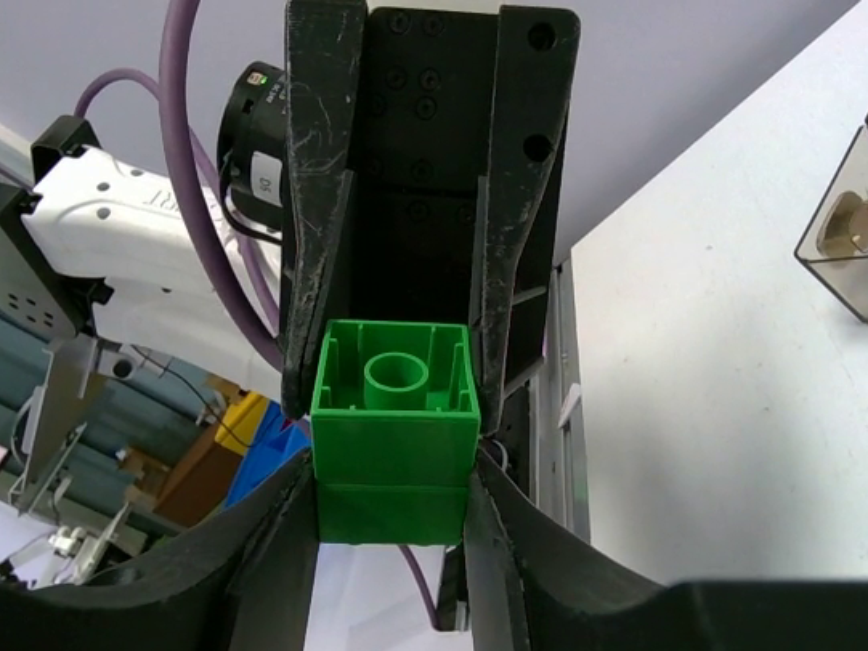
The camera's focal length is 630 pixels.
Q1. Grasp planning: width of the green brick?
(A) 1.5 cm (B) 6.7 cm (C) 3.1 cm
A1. C

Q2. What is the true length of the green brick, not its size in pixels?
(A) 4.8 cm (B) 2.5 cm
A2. A

